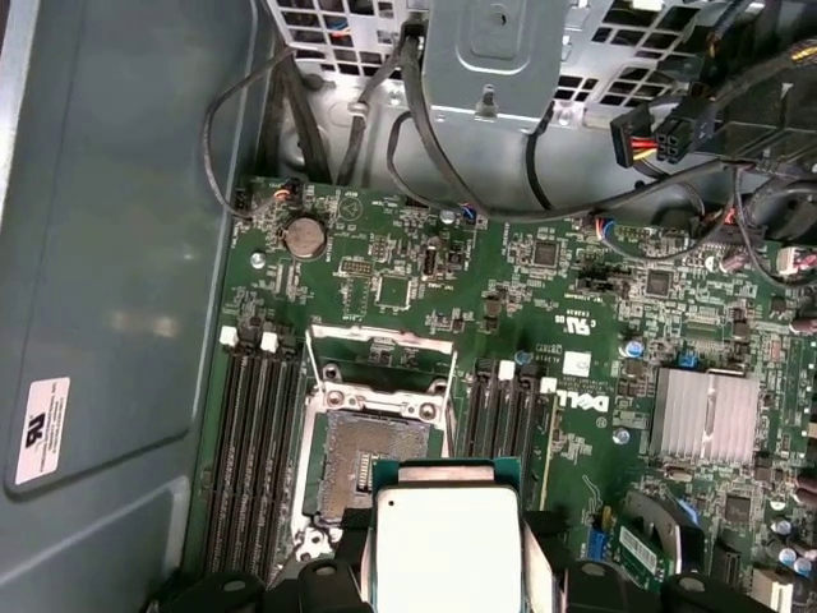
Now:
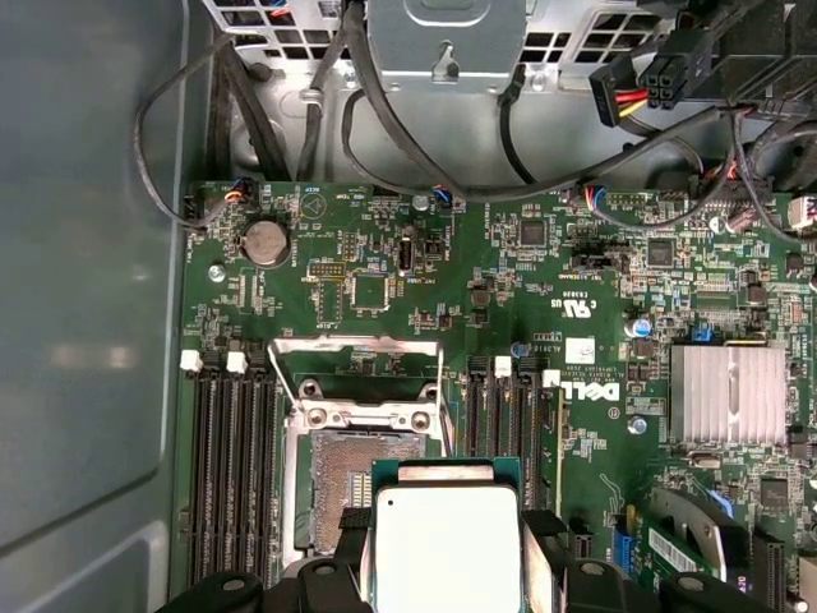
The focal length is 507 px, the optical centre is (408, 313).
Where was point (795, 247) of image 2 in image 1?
[780, 291]
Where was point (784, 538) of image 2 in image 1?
[741, 550]
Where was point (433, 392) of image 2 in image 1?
[441, 387]
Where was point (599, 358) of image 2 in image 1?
[593, 372]
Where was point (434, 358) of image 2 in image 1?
[448, 356]
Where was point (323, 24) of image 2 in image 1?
[378, 48]
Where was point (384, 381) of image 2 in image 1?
[398, 372]
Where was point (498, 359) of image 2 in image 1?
[503, 363]
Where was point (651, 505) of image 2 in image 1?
[625, 507]
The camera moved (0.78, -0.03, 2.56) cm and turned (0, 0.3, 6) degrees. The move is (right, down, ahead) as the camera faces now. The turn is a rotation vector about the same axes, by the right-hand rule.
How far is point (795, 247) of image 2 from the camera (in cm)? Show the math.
Same point in image 1: (780, 291)
Lens distortion: small
With the camera's turn undone = (780, 291) rotated by (0, -0.3, -6) degrees = (772, 253)
Shift in x = 772 − 795 = -23 px
Pixels from centre = 772 − 408 = 364 px
Depth = (focal length × move right − pixels from centre × move ahead) / shift = (507 × 0.78 − 364 × 2.56) / (-23) = (395.46 − 931.84) / (-23) = -536.38 / (-23) = 23.3 cm
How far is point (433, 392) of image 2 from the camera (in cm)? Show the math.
Same point in image 1: (441, 387)
Lens distortion: small
With the camera's turn undone = (441, 387) rotated by (0, -0.3, -6) degrees = (446, 383)
Shift in x = 446 − 433 = 13 px
Pixels from centre = 446 − 408 = 38 px
Depth = (focal length × move right − pixels from centre × move ahead) / shift = (507 × 0.78 − 38 × 2.56) / 13 = (395.46 − 97.28) / 13 = 298.18 / 13 = 22.9 cm
